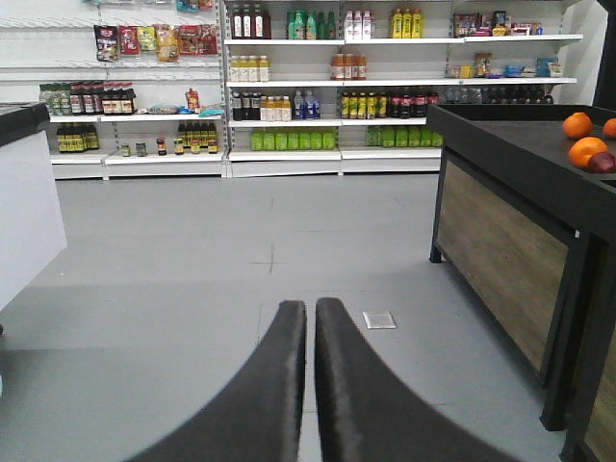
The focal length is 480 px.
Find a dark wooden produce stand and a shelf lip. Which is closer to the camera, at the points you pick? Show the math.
Dark wooden produce stand: pixel (525, 221), depth ≈ 141.1 cm
Shelf lip: pixel (236, 156), depth ≈ 376.1 cm
Depths: 141.1 < 376.1
Closer: dark wooden produce stand
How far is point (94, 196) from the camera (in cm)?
335.6
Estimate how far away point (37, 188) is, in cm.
153.4
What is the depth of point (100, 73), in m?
3.821
